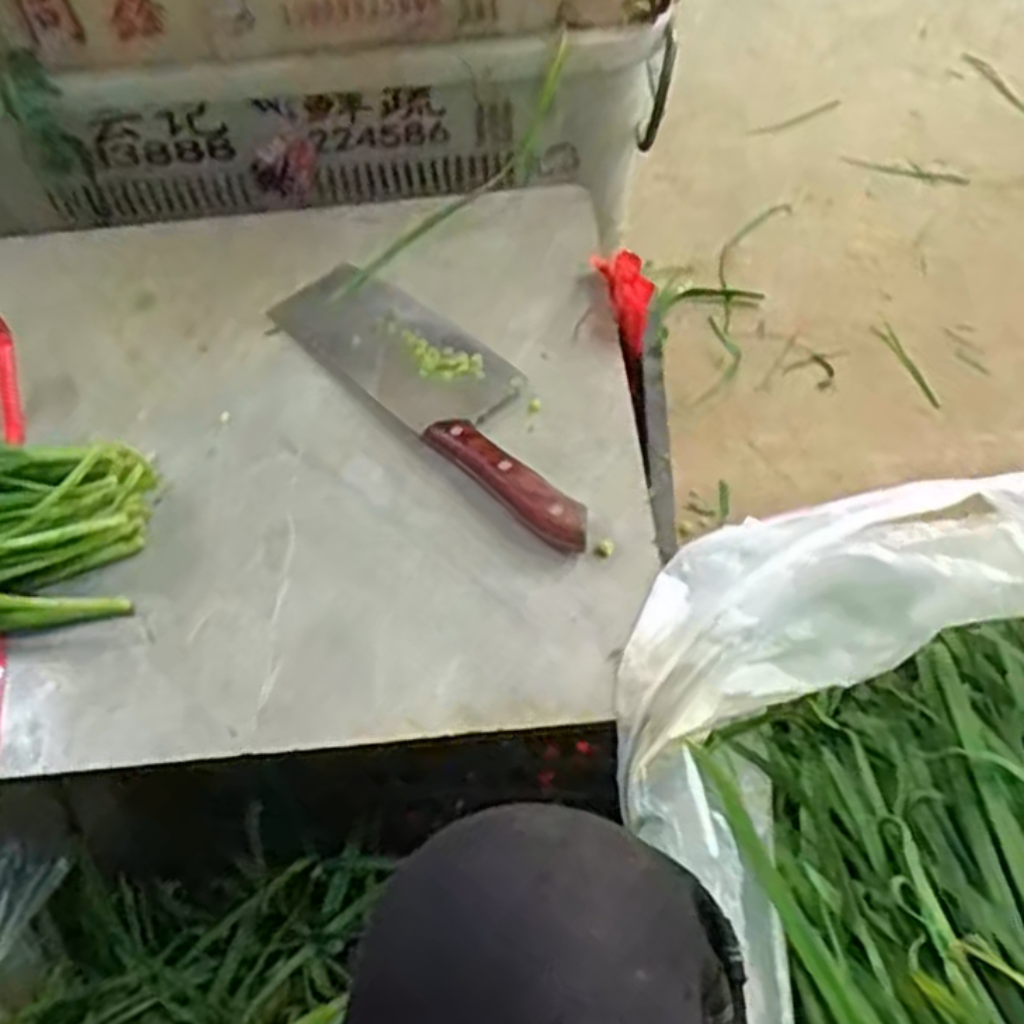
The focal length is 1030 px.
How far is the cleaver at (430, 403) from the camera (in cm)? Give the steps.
Endpoints: (281, 300), (587, 544)
True size ~ 23.6 cm
Size in the image = sqrt((587 - 281)**2 + (544 - 300)**2) = 391 px
Depth = focal length * true size / size in the image = 1030 * 23.6 / 391 = 62.2 cm
